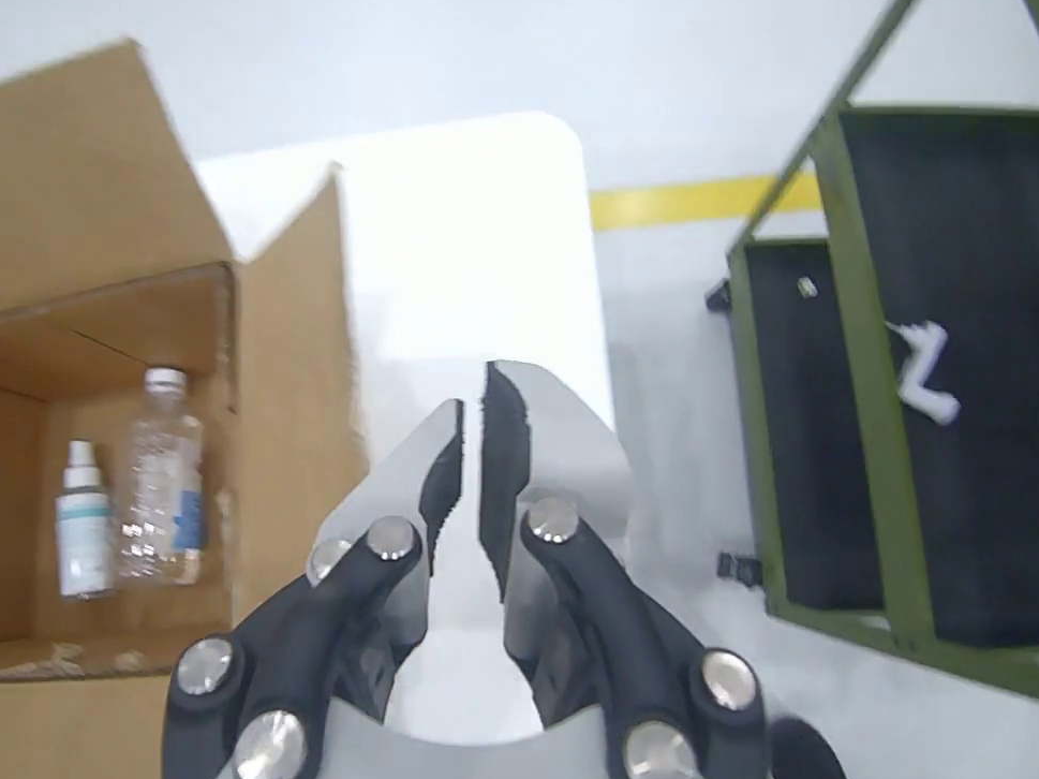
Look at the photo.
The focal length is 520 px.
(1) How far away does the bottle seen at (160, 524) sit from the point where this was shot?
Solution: 40.4 centimetres.
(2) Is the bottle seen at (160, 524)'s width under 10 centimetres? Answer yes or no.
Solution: Yes.
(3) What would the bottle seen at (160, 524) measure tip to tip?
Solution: 17.8 centimetres.
